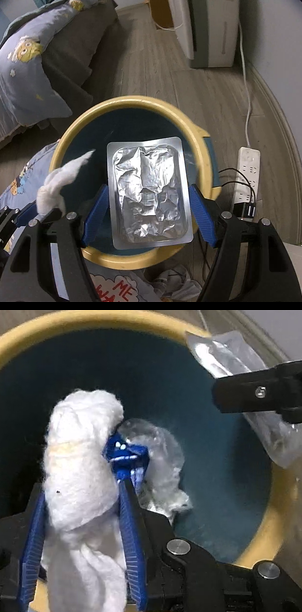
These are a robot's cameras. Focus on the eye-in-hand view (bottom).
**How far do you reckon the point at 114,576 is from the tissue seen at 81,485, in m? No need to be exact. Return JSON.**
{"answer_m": 0.04}

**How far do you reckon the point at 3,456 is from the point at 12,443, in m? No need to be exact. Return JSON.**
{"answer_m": 0.02}

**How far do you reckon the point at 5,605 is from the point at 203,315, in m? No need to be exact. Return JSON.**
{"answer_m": 0.81}

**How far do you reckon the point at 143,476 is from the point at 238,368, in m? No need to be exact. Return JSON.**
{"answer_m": 0.20}

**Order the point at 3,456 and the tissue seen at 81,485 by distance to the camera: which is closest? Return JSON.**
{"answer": "tissue seen at 81,485"}

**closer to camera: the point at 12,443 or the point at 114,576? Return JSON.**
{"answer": "point at 114,576"}

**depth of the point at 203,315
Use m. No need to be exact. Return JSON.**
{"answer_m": 0.73}

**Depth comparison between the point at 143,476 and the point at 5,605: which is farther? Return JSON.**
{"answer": "point at 143,476"}

